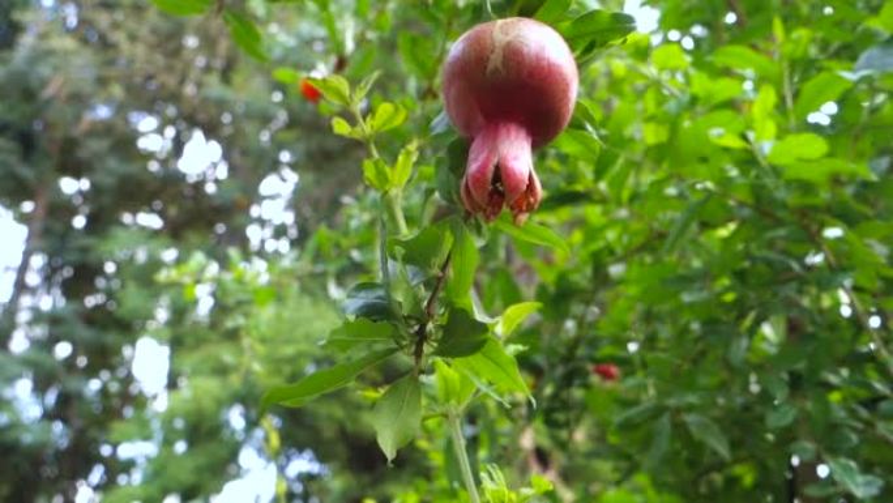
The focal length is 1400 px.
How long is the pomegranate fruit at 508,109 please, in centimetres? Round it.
7
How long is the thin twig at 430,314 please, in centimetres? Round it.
5
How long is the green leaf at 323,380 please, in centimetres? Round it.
5
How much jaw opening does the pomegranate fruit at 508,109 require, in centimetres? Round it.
4
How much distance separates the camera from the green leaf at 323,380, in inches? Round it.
21
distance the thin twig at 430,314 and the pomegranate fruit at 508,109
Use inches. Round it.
4
